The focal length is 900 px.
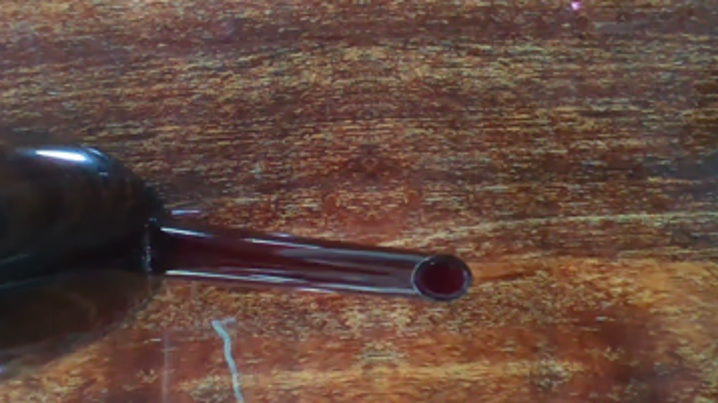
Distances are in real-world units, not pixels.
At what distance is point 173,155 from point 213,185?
0.077 ft

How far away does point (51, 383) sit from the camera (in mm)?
419

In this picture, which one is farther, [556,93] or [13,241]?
[556,93]

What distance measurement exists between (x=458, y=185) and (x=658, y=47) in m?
0.116

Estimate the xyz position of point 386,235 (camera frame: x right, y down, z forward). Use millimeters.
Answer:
(13, 16, 431)

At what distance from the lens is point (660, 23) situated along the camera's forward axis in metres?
0.441

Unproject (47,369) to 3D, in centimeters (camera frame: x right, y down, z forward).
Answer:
(-14.6, 7.9, 41.8)

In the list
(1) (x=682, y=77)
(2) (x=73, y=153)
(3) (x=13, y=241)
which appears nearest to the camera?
(3) (x=13, y=241)

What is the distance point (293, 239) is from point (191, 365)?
0.077 m

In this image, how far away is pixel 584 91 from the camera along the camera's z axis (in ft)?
1.437

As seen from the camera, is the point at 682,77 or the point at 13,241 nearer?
the point at 13,241

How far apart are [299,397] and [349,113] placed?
0.448 feet

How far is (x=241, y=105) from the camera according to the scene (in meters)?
0.423

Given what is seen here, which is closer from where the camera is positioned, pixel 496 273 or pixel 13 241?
pixel 13 241

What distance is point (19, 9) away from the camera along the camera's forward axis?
16.20 inches

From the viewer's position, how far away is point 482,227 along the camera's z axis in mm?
435

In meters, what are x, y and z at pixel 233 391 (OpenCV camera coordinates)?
(-0.059, 0.090, 0.427)

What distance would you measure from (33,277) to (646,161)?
0.288 metres

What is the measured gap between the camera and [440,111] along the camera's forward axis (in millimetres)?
431

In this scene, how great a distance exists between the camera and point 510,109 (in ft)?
1.426

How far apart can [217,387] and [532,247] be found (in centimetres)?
16.3

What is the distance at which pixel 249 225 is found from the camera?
426 mm

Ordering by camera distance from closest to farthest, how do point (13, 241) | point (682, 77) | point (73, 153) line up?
point (13, 241) → point (73, 153) → point (682, 77)
